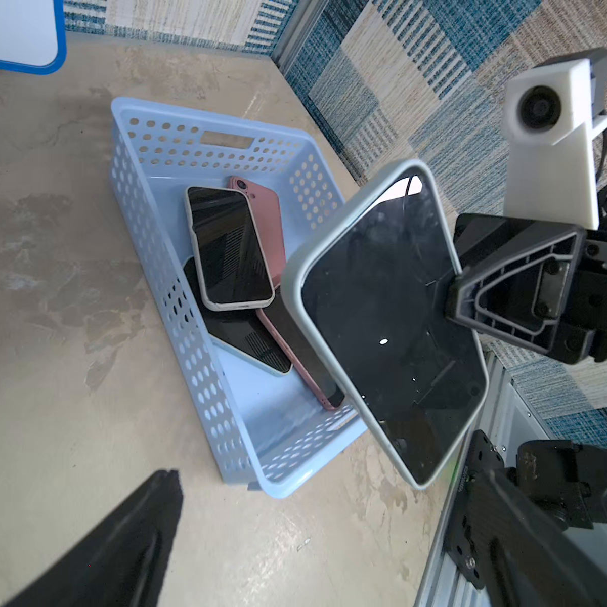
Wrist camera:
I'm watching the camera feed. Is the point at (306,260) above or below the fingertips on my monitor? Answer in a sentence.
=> In the camera image, the point at (306,260) is above the fingertips.
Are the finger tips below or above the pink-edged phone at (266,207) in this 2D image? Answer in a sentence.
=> In the 2D image, the finger tips are below the pink-edged phone at (266,207).
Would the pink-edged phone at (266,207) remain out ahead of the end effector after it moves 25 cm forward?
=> Yes
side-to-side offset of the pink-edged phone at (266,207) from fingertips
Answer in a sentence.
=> It comes to 8.5 cm left.
